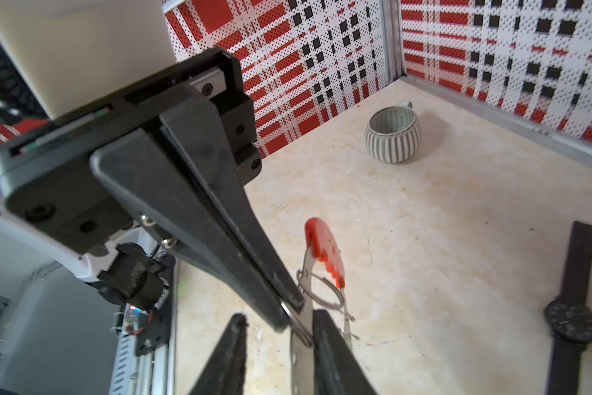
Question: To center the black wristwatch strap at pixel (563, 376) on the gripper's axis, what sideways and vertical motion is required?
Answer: Shift 29.0 centimetres to the right and 18.1 centimetres down.

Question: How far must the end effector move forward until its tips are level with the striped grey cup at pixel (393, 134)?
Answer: Roughly 38.7 centimetres ahead of the tips.

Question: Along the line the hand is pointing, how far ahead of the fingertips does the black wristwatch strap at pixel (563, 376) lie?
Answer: Roughly 8.7 centimetres.

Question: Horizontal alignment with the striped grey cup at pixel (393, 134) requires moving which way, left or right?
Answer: I'm going with right.

